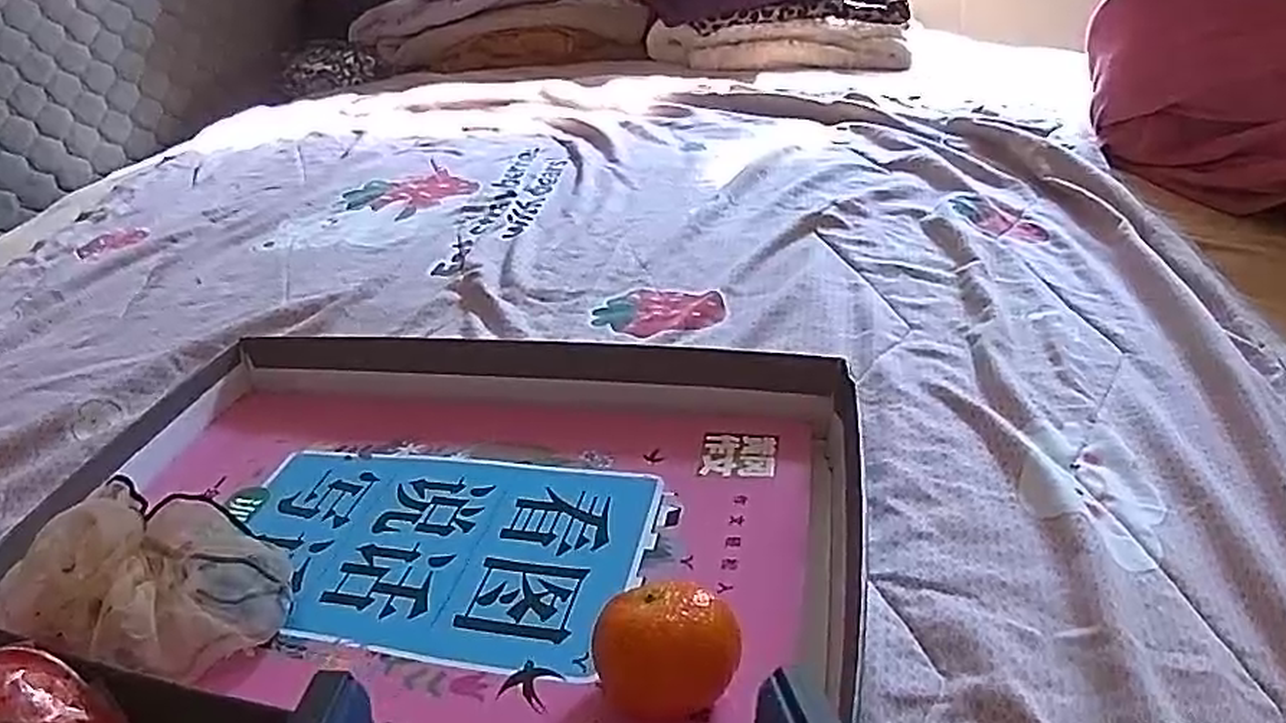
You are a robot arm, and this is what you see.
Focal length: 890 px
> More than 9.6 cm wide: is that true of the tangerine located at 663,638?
No.
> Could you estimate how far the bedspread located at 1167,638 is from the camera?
~23.9 cm.
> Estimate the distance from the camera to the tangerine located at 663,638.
~22.9 cm.
